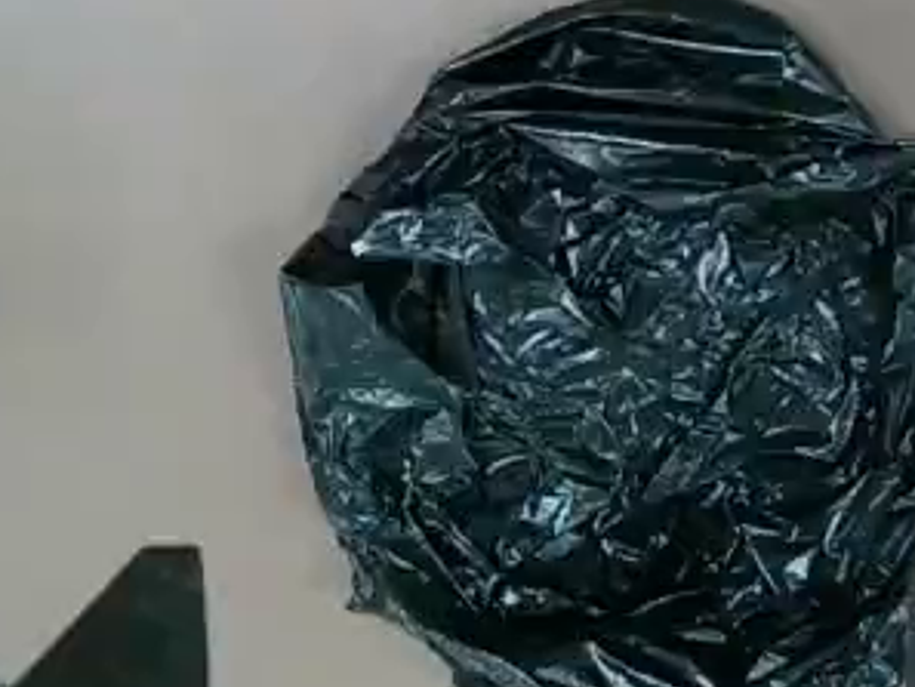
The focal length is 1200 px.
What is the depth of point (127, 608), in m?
0.12
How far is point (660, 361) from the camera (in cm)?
57.7
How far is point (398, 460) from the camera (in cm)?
59.1
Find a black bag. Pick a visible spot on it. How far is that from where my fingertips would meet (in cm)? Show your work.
Where the fingertips would meet: at (564, 571), depth ≈ 15.6 cm
Black bag: at (645, 328), depth ≈ 57.1 cm
Ahead = object depth - fingertip depth = 57.1 - 15.6 = 41.5 cm
Right of the fingertips ≈ 1.7 cm
Down from the fingertips ≈ 1.8 cm
Distance = √(ahead² + right² + down²) = √(41.5² + 1.7² + 1.8²) = 41.6 cm
